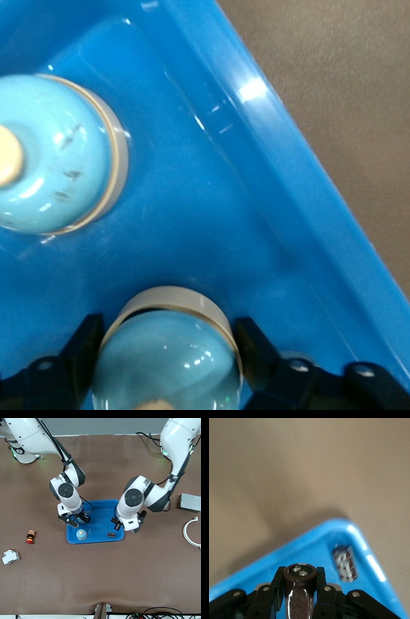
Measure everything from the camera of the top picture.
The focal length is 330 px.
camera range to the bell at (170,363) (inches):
4.5
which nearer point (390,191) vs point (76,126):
point (76,126)
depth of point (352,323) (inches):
5.1
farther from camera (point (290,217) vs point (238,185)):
point (238,185)
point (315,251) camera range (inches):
4.7
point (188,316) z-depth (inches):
5.0
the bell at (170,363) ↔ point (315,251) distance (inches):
2.5
